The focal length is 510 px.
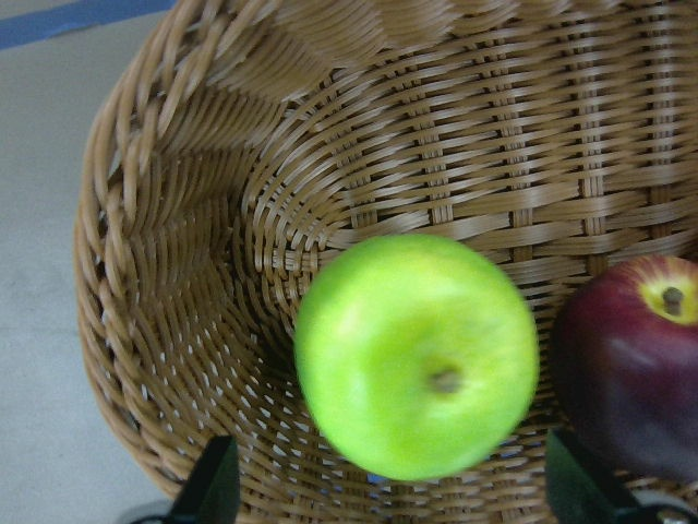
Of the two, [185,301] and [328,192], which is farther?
[328,192]

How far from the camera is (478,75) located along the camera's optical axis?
203 mm

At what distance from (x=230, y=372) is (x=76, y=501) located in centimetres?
12.2

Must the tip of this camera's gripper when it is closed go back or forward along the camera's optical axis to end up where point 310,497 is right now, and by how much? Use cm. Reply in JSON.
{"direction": "forward", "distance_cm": 4.3}

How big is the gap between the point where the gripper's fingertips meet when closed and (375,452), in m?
0.01

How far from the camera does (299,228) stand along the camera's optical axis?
8.35 inches

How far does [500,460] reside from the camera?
22.6cm

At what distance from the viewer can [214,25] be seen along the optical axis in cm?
13.4

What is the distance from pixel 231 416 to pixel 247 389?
0.053 ft

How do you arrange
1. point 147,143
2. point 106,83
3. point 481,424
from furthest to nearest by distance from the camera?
1. point 106,83
2. point 481,424
3. point 147,143

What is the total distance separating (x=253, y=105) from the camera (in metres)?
0.18

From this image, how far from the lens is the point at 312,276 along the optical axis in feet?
0.71

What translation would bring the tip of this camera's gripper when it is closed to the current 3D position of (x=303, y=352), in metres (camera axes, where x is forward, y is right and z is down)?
(0.013, -0.028, -0.027)

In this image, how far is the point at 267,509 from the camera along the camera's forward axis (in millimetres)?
189

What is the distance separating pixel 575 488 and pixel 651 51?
0.569 feet

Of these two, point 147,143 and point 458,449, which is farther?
point 458,449

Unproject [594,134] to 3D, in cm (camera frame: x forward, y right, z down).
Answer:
(20.9, 10.1, -5.2)

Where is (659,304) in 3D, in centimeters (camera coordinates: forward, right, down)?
(17.8, 10.8, 1.5)

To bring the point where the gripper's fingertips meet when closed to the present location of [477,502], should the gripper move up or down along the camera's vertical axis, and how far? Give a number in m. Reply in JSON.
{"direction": "down", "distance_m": 0.045}

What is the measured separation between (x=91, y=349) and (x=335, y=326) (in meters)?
0.07

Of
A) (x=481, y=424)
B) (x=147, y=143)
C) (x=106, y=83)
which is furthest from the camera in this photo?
(x=106, y=83)

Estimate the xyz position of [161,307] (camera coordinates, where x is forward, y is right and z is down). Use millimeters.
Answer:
(170, -63, 15)

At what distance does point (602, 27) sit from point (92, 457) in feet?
0.96

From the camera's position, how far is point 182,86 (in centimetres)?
13.7

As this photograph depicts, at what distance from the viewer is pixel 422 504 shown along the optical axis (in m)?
0.22

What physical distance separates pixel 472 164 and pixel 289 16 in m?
0.10

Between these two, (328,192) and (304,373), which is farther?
(328,192)
